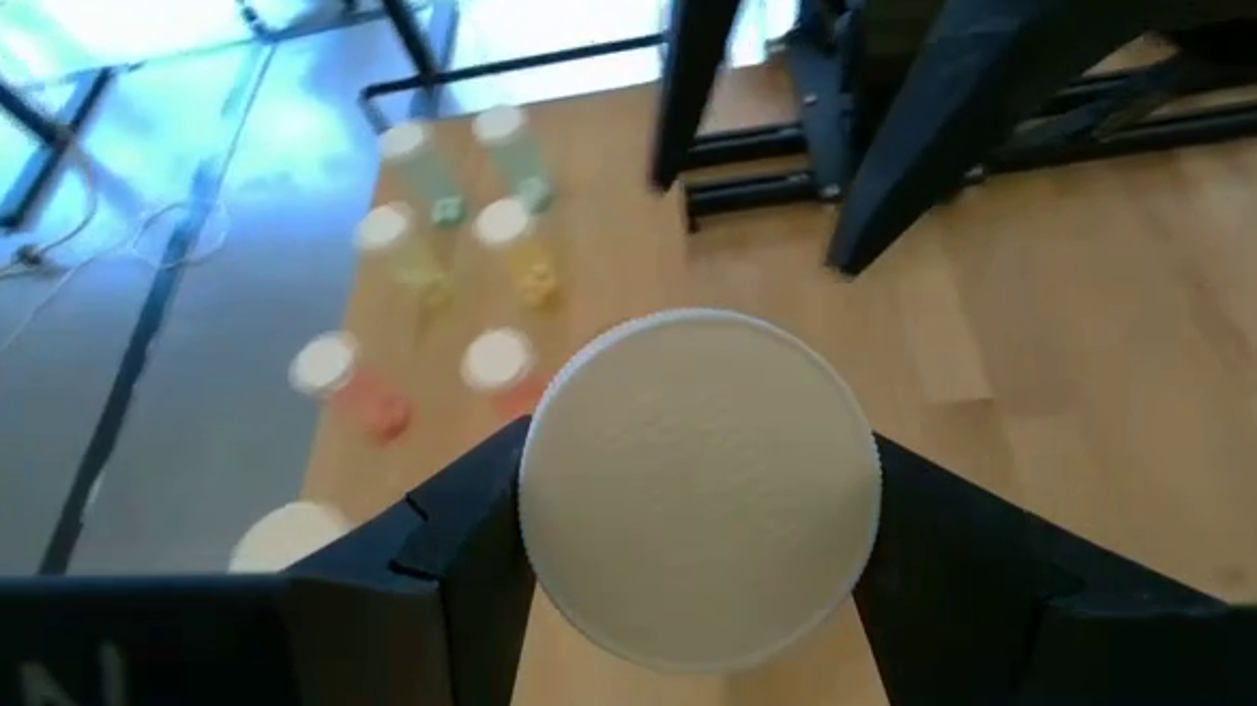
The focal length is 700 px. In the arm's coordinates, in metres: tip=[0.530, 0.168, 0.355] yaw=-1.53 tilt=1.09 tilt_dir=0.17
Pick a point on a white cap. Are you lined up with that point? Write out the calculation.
White cap: pixel (691, 503)
Where the gripper would land if lowered vertically: (698, 455)
Gap right in the picture ~ -0.001 m
Gap up in the picture ~ -0.013 m
Picture right, in the arm's axes = (cos(yaw), sin(yaw)) = (cos(-1.53), sin(-1.53)) = (0.041, -0.999)
Picture up, in the arm's axes = (-sin(yaw), cos(yaw)) = (0.999, 0.041)
Move = gap right * picture right + gap up * picture up = -0.001 * (0.041, -0.999) + (-0.013) * (0.999, 0.041) = (-0.013, 0.000) m
Target = tip + move = (0.530, 0.168) + (-0.013, 0.000) = (0.517, 0.168) m
Length of the move = sqrt((-0.013)**2 + 0.000**2) = 0.013 m
Lined up (within 0.02 m)? 0.013 < 0.02, so yes
